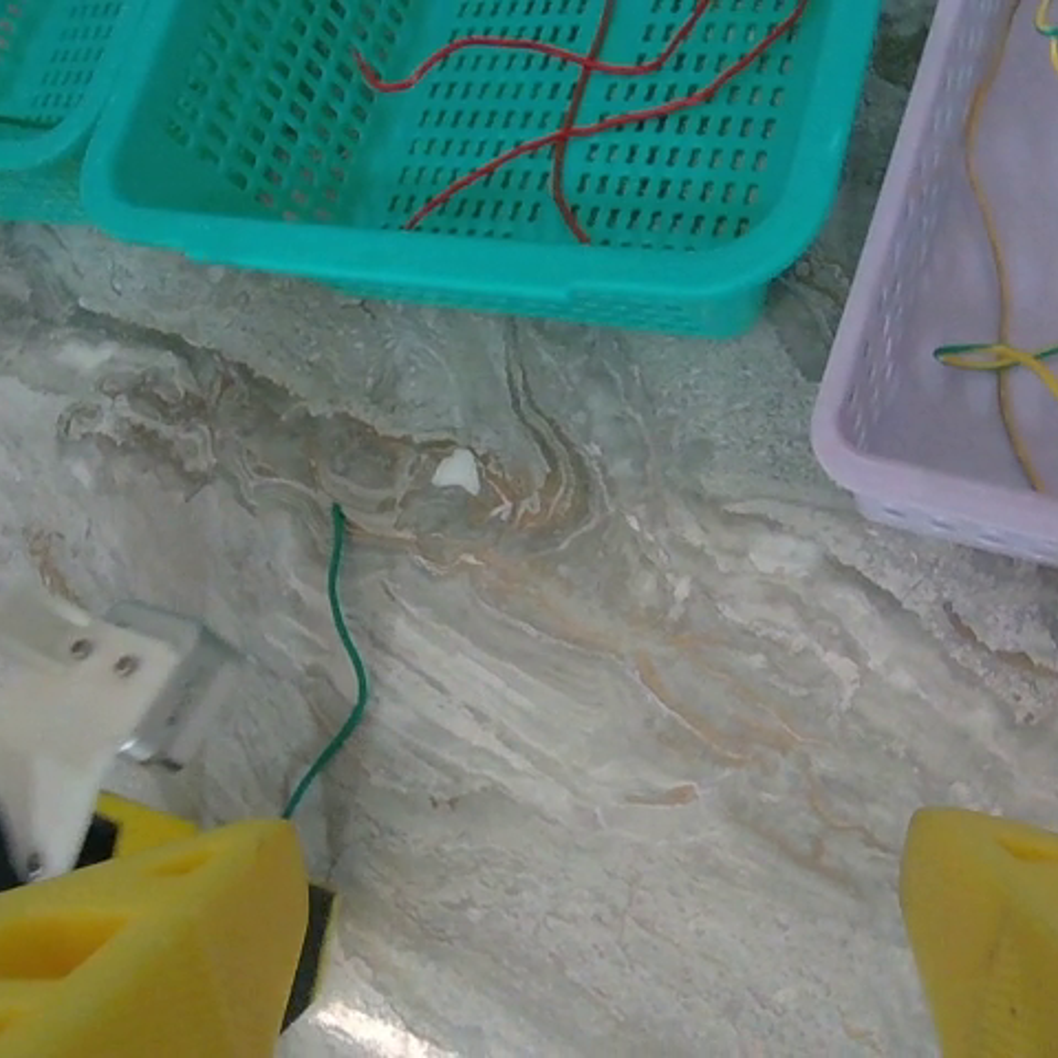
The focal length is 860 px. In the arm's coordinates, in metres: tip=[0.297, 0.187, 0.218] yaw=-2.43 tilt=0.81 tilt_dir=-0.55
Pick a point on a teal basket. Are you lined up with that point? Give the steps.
Teal basket: pixel (245, 148)
Going straight down, the gripper lands at: (792, 829)
Offset right in the image ~ -0.187 m
Offset up in the image ~ 0.261 m
Image right, in the arm's axes = (cos(yaw), sin(yaw)) = (cos(-2.43), sin(-2.43)) = (-0.757, -0.653)
Image up, in the arm's axes = (-sin(yaw), cos(yaw)) = (0.653, -0.757)
Move = offset right * image right + offset up * image up = -0.187 * (-0.757, -0.653) + 0.261 * (0.653, -0.757) = (0.312, -0.075) m
New position = tip + move = (0.297, 0.187) + (0.312, -0.075) = (0.609, 0.112) m
Distance to move = sqrt(0.312**2 + (-0.075)**2) = 0.321 m
Lined up (within 0.02 m)? 0.321 >= 0.02, so no
